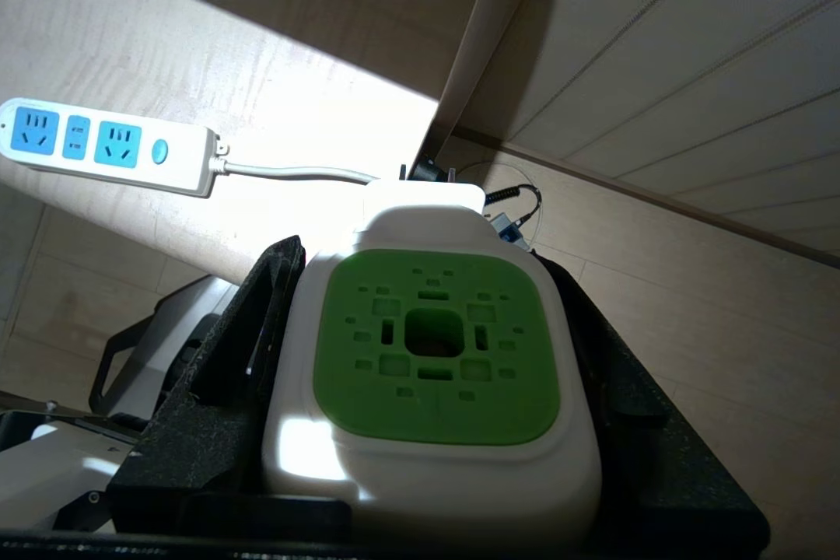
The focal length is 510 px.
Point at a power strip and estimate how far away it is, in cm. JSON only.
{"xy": [66, 138], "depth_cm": 39.6}
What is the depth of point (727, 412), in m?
1.141
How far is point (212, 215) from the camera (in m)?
0.421
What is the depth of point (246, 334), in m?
0.091
